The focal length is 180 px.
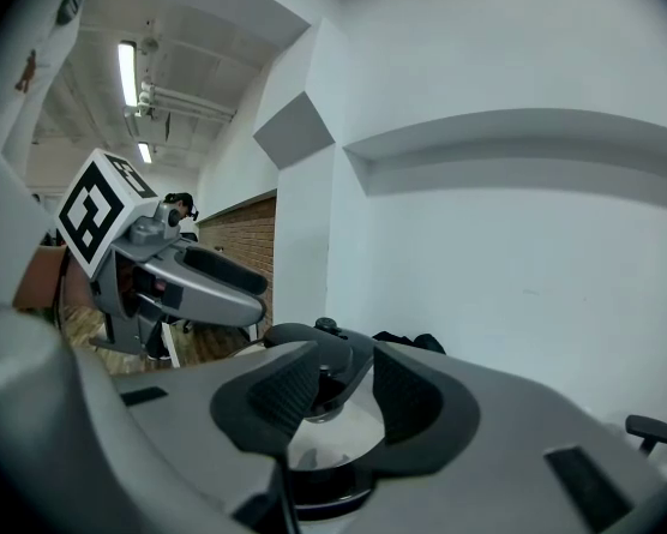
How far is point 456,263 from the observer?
476 millimetres

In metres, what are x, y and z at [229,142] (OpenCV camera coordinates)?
(-1.255, -1.436, 1.725)

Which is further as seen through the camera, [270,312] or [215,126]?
[215,126]

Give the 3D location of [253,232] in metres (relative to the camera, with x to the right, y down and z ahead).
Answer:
(-0.699, -0.296, 1.515)

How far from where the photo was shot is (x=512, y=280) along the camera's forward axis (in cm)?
36.5

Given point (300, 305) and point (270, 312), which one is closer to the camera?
point (300, 305)

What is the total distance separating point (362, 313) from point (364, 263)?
8.21 inches

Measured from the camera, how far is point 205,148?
2.83 m

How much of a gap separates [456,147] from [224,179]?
2146 millimetres

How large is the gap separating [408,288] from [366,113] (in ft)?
1.99

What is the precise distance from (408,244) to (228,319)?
1.880 ft

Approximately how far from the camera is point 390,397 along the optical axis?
0.09 metres

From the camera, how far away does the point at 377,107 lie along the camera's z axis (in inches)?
17.21

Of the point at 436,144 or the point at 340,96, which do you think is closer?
the point at 436,144

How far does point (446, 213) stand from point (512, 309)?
34.6 centimetres

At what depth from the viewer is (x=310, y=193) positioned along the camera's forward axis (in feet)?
2.11

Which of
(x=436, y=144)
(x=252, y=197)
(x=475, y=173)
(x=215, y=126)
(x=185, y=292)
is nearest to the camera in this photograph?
(x=185, y=292)

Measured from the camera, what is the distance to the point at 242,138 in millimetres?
1397

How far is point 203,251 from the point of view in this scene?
0.581 ft

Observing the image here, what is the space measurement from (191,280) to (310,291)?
567mm

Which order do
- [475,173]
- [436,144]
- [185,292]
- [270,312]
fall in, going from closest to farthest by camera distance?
[185,292], [475,173], [436,144], [270,312]

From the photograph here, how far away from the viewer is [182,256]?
0.484 ft

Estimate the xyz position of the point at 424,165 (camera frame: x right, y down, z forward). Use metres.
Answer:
(0.300, -0.340, 0.508)
